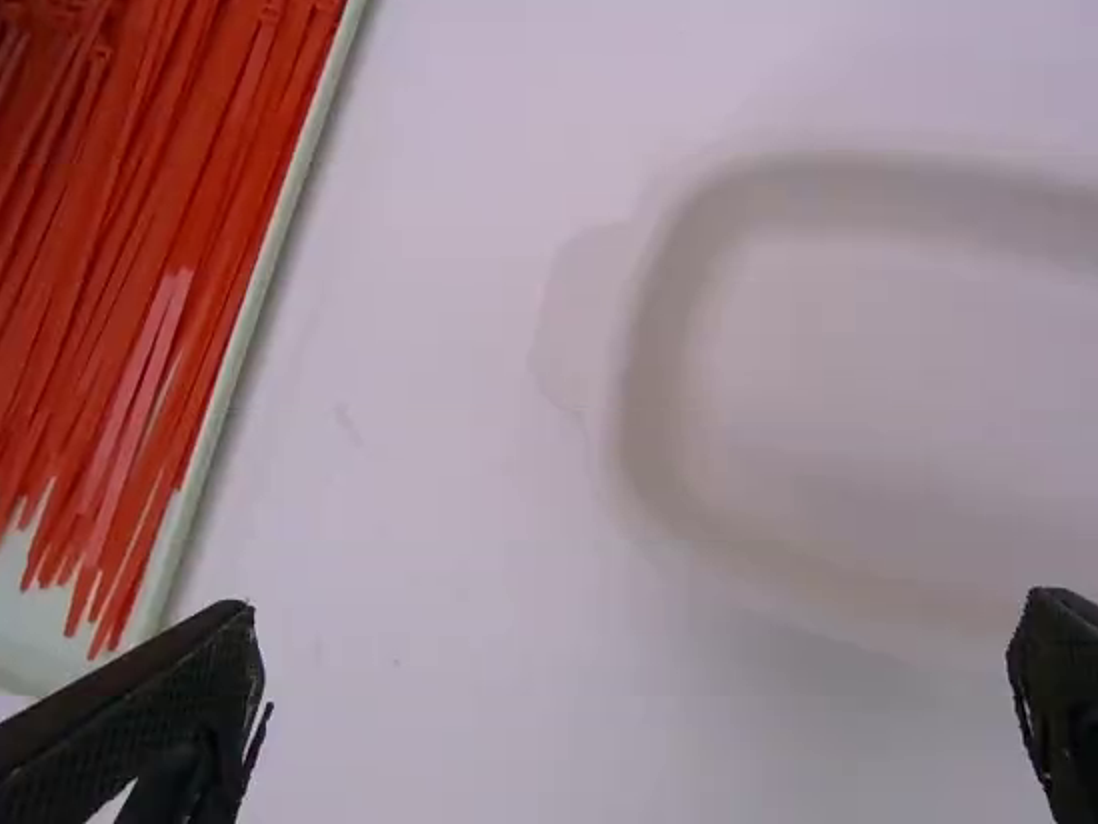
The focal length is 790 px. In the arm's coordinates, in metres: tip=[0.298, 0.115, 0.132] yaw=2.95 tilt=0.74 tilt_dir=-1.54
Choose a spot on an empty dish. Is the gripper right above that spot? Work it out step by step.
Empty dish: at (897, 405)
Going straight down, the gripper lands at: (735, 598)
Gap right in the image ≈ 0.052 m
Gap up in the image ≈ 0.059 m
Image right, in the arm's axes = (cos(yaw), sin(yaw)) = (cos(2.95), sin(2.95)) = (-0.982, 0.190)
Image up, in the arm's axes = (-sin(yaw), cos(yaw)) = (-0.190, -0.982)
Move = gap right · image right + gap up · image up = 0.052 · (-0.982, 0.190) + 0.059 · (-0.190, -0.982) = (-0.062, -0.048) m
New position = tip + move = (0.298, 0.115) + (-0.062, -0.048) = (0.236, 0.067) m
Length of the move = √((-0.062)² + (-0.048)²) = 0.078 m
Lined up (within 0.02 m)? 0.078 ≥ 0.02, so no
